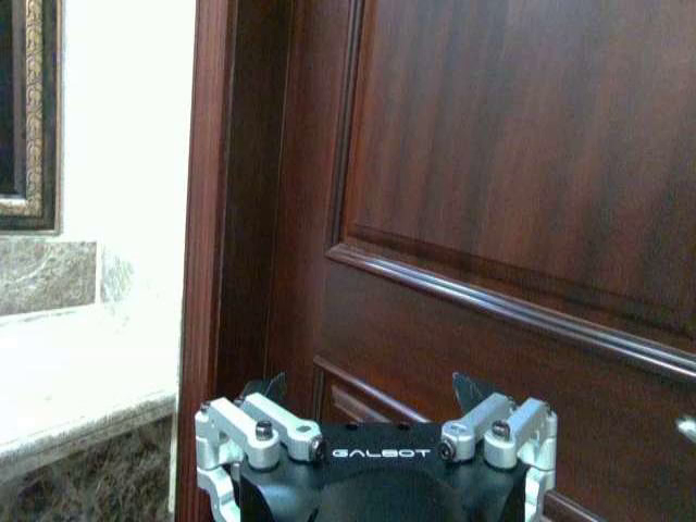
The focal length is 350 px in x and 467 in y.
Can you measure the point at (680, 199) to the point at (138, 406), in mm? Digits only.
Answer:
695
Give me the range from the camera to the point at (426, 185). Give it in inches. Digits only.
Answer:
17.6
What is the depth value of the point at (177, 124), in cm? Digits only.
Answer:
60.2
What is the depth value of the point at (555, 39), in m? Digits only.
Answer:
0.363
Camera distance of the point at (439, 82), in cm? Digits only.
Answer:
43.4
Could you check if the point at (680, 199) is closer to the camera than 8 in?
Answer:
no
